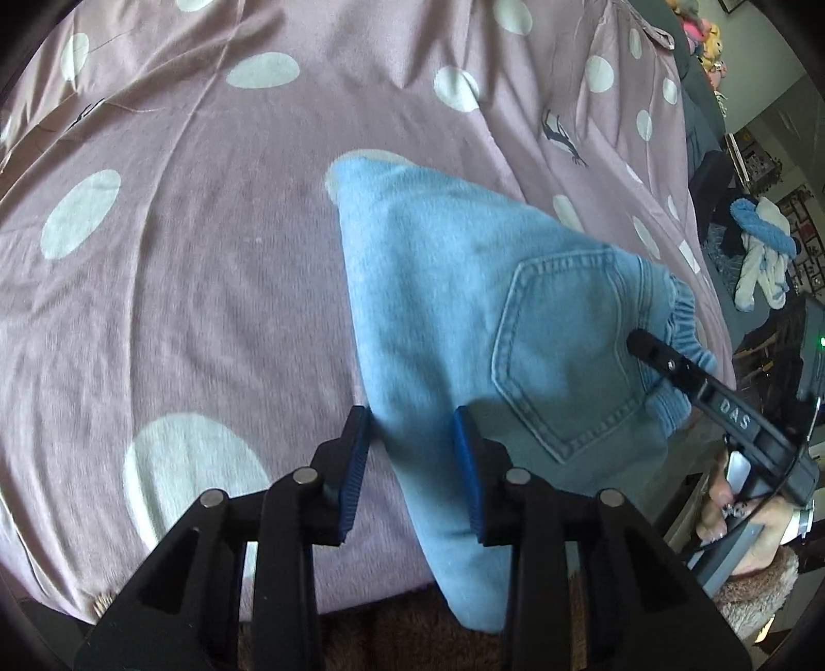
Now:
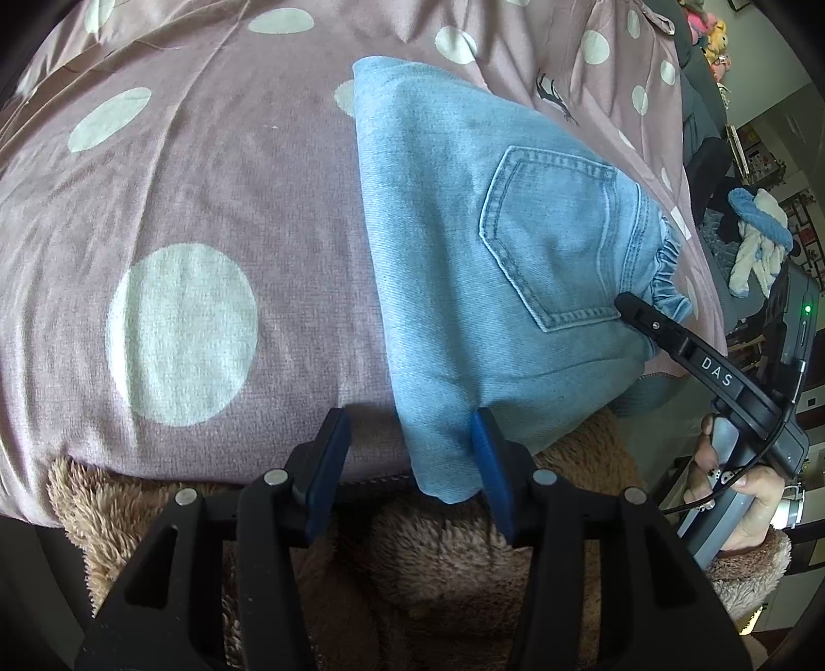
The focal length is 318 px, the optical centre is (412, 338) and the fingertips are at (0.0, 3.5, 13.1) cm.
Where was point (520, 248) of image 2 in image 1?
[536, 379]
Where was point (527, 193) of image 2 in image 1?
[540, 310]
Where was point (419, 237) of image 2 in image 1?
[425, 407]
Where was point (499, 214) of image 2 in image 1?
[512, 346]
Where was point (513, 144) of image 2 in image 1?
[522, 260]
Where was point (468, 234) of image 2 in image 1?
[479, 380]
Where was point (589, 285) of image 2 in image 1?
[610, 383]
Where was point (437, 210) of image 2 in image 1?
[443, 365]
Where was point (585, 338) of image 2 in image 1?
[604, 452]
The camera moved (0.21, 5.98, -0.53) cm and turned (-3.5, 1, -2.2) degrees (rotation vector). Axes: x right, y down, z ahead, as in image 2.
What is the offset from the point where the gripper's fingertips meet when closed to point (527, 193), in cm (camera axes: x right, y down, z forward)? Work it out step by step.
Same point in image 1: (540, 310)
Lens distortion: too large to triangulate
Depth by eye ≈ 14.4 cm
Right of the camera ≈ 5.9 cm
Down from the camera ≈ -7.5 cm
Offset = (right, down, depth) - fingertips = (5.9, -7.5, 14.4) - (0.0, 3.5, 13.1) = (5.9, -11.0, 1.3) cm
Between the fingers? no
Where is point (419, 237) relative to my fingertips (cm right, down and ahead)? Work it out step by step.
Same point in image 1: (425, 407)
Lens distortion: small
Corrected for the turn = (425, 407) rotated by (3.5, -1, 2.2) degrees = (417, 387)
Disparity in y = 387 - 237 = 150 px
Pixels from centre = 387 - 338 = 49 px
Depth = (focal length × move down - pixels from centre × move ahead) / disparity = (318 × 5.98 - 49 × (-0.53)) / 150 = (1901.64 - (-25.97)) / 150 = 1927.61 / 150 = 12.9 cm
Right of the camera = (x - centre x) × depth / focal length = (419 - 412) × 12.9 / 318 = 0.3 cm
Down from the camera = (y - centre y) × depth / focal length = (237 - 338) × 12.9 / 318 = -4.1 cm
Offset = (right, down, depth) - fingertips = (0.3, -4.1, 12.9) - (0.0, 3.5, 13.1) = (0.3, -7.6, -0.2) cm
Between the fingers? no
